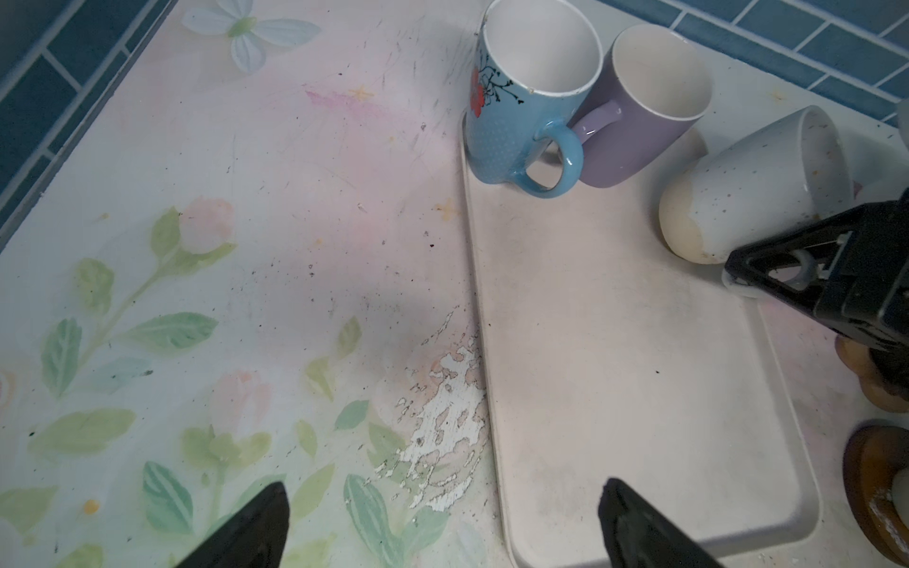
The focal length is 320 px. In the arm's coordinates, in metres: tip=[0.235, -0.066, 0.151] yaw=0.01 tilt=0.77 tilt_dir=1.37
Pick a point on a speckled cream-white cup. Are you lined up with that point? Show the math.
Speckled cream-white cup: pixel (753, 186)
Spot straight below the gripper: (405, 434)
Error right in the image ≈ 0.233 m
Error up in the image ≈ 0.160 m
Image right, in the arm's axes = (cos(yaw), sin(yaw)) = (cos(0.01), sin(0.01)) = (1.000, 0.010)
Image up, in the arm's axes = (-sin(yaw), cos(yaw)) = (-0.010, 1.000)
Move = error right × image right + error up × image up = 0.233 × (1.000, 0.010) + 0.160 × (-0.010, 1.000) = (0.231, 0.162) m
Goal = tip + move = (0.235, -0.066) + (0.231, 0.162) = (0.466, 0.096) m
Distance to move = √(0.231² + 0.162²) = 0.282 m
Lined up (within 0.02 m)? 0.282 ≥ 0.02, so no
